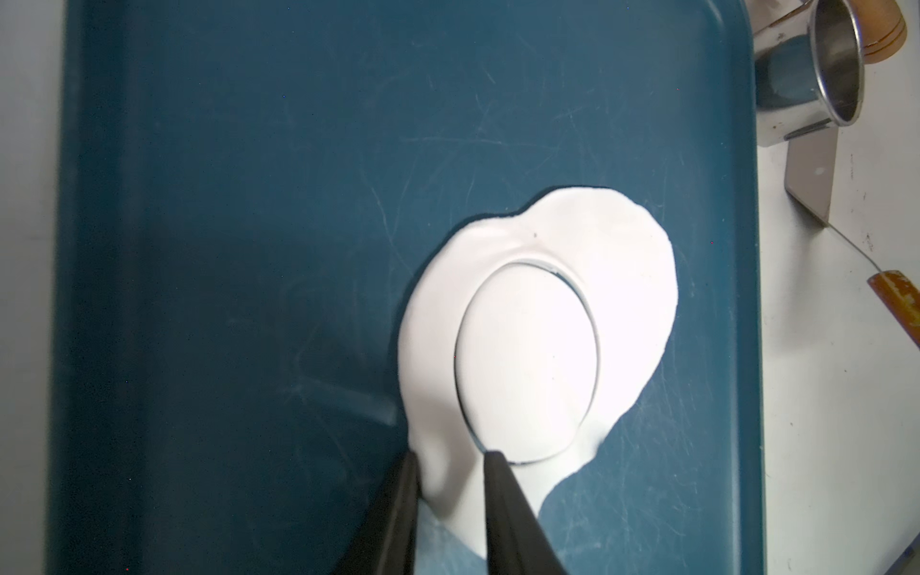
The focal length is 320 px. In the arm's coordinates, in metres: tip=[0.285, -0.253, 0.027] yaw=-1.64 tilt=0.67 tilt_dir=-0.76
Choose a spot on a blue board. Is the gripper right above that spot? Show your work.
Blue board: at (289, 142)
Where the gripper would land: (447, 455)
Error right in the image: about -0.044 m
Error up in the image: about 0.085 m
Image right, in the arm's axes = (cos(yaw), sin(yaw)) = (cos(-1.64), sin(-1.64)) = (-0.069, -0.998)
Image up, in the arm's axes = (-sin(yaw), cos(yaw)) = (0.998, -0.069)
Move = error right * image right + error up * image up = -0.044 * (-0.069, -0.998) + 0.085 * (0.998, -0.069) = (0.088, 0.038) m
New position = tip + move = (0.285, -0.253) + (0.088, 0.038) = (0.373, -0.215) m
Length of the move = sqrt(0.088^2 + 0.038^2) = 0.096 m
Lined up (within 0.02 m)? 0.096 >= 0.02, so no
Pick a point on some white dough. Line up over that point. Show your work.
White dough: at (586, 236)
Where the gripper would land: (447, 455)
Error right in the image: about 0.060 m
Error up in the image: about 0.067 m
Image right, in the arm's axes = (cos(yaw), sin(yaw)) = (cos(-1.64), sin(-1.64)) = (-0.069, -0.998)
Image up, in the arm's axes = (-sin(yaw), cos(yaw)) = (0.998, -0.069)
Move = error right * image right + error up * image up = 0.060 * (-0.069, -0.998) + 0.067 * (0.998, -0.069) = (0.063, -0.065) m
New position = tip + move = (0.285, -0.253) + (0.063, -0.065) = (0.348, -0.318) m
Length of the move = sqrt(0.063^2 + (-0.065)^2) = 0.091 m
Lined up before the move (within 0.02 m)? 0.091 >= 0.02, so no
